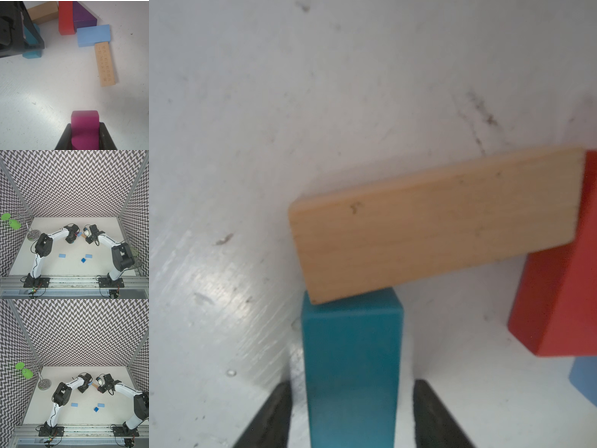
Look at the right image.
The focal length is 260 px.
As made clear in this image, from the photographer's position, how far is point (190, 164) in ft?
0.195

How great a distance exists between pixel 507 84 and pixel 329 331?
80 mm

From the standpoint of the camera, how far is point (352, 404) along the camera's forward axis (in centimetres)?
7.8

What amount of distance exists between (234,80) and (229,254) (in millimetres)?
43

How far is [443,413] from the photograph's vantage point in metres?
0.076

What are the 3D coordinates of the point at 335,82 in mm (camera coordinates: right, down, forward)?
(-10, -33, 65)

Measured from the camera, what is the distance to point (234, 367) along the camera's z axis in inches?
3.13

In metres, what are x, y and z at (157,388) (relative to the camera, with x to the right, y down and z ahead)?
(-0.074, 0.053, 0.074)

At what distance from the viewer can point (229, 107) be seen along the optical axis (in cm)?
5.9

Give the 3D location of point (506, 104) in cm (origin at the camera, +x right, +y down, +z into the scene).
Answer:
(3.6, -3.1, 8.0)

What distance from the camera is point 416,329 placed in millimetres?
95

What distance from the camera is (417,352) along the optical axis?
0.324 ft

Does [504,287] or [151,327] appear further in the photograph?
[504,287]

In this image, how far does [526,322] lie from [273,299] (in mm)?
86

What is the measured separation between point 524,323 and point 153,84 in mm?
129

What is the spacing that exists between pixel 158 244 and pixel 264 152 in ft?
0.129

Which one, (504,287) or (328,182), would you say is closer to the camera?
(328,182)

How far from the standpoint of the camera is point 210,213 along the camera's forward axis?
0.064 metres

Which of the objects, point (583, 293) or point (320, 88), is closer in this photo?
point (320, 88)

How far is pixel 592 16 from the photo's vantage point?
0.080 m
